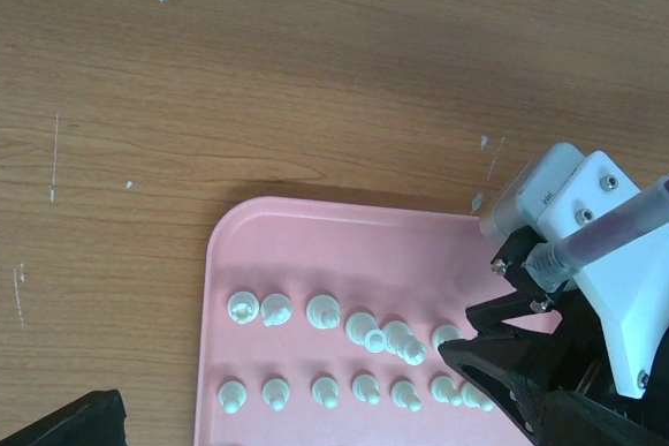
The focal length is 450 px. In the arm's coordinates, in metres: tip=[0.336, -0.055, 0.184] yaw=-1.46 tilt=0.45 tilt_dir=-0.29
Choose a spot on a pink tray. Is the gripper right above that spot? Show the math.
Pink tray: at (415, 266)
Where the gripper would land: (280, 313)
Gap right in the picture ≈ 0.082 m
Gap up in the picture ≈ 0.025 m
Picture right, in the arm's axes = (cos(yaw), sin(yaw)) = (cos(-1.46), sin(-1.46)) = (0.111, -0.994)
Picture up, in the arm's axes = (-sin(yaw), cos(yaw)) = (0.994, 0.111)
Move = gap right * picture right + gap up * picture up = 0.082 * (0.111, -0.994) + 0.025 * (0.994, 0.111) = (0.034, -0.079) m
Goal = tip + move = (0.336, -0.055) + (0.034, -0.079) = (0.370, -0.134) m
Distance to move = sqrt(0.034^2 + (-0.079)^2) = 0.086 m
Lined up (within 0.02 m)? 0.086 >= 0.02, so no
